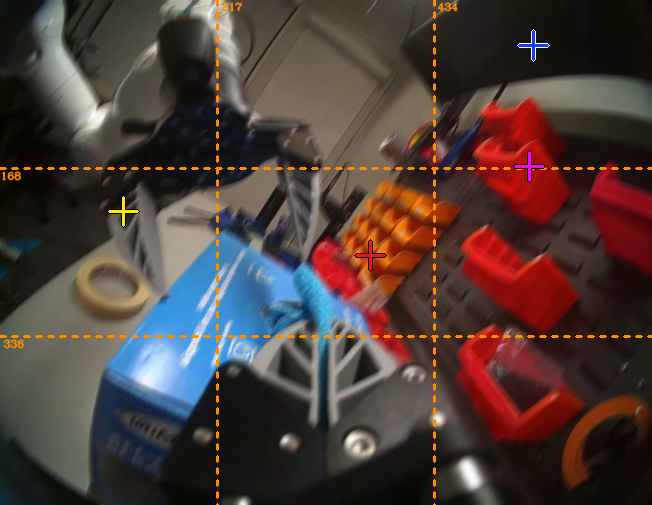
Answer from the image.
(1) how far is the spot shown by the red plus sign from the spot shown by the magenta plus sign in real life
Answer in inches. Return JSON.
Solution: {"value_in": 17.6}
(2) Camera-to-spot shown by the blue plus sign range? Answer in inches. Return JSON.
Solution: {"value_in": 17.4}
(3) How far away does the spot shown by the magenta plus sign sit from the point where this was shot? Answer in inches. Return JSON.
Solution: {"value_in": 13.4}
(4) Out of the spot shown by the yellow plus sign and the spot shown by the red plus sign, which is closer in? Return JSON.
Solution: {"value": "spot shown by the yellow plus sign"}
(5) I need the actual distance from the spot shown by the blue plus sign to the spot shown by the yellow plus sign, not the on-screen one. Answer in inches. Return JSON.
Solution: {"value_in": 32.8}
